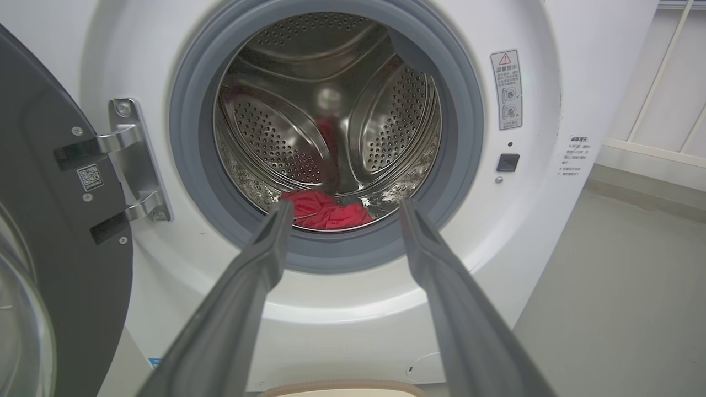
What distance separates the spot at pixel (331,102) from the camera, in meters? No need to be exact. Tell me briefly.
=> It's 0.67 meters away.
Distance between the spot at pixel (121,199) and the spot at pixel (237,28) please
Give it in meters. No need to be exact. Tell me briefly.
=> The distance is about 0.20 meters.
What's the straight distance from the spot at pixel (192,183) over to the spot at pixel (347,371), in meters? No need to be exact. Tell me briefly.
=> roughly 0.40 meters
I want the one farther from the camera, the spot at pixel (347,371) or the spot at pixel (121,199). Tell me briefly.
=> The spot at pixel (347,371) is farther.
